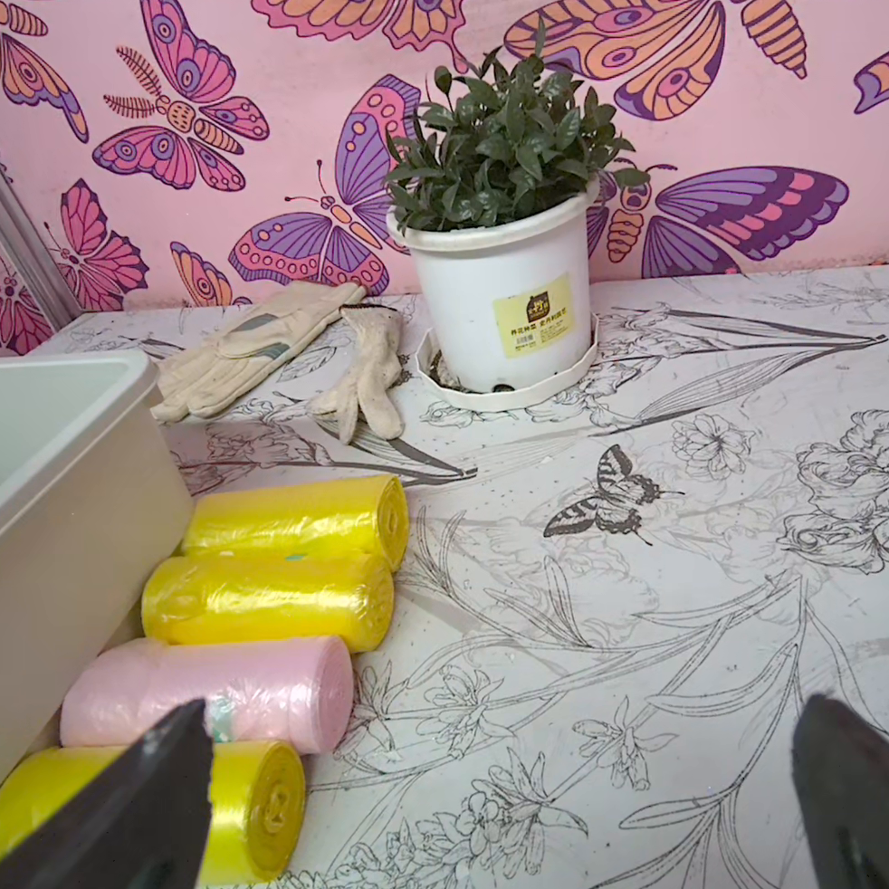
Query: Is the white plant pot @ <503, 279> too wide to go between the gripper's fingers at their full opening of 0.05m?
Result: yes
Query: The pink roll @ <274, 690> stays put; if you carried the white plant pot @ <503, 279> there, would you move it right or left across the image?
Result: left
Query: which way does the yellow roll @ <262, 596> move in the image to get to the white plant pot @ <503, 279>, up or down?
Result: up
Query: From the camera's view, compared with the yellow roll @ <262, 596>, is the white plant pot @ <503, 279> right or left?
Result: right
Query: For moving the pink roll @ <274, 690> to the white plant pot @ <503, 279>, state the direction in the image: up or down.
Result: up
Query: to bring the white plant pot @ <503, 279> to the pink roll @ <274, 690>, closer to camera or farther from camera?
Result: closer
